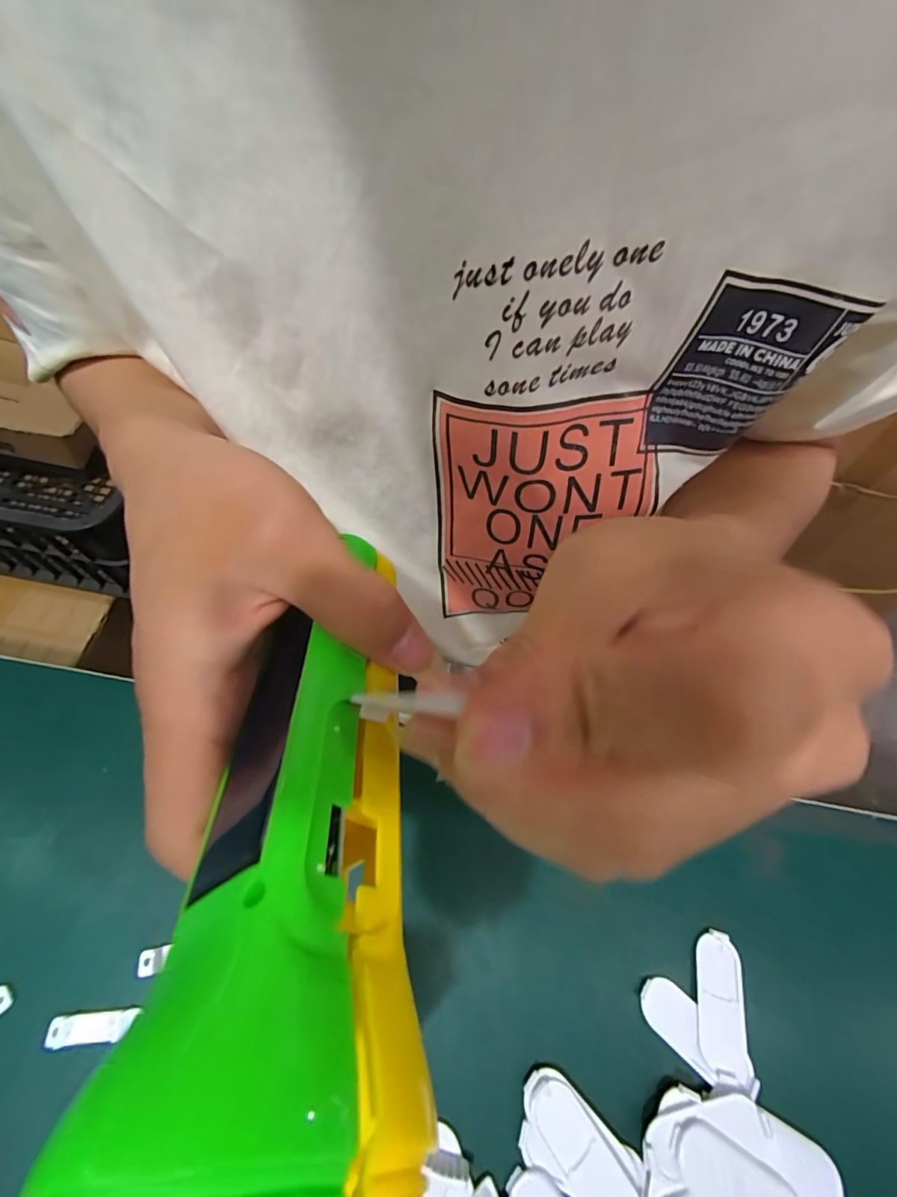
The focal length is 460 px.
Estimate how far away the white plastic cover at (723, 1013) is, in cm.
20.5
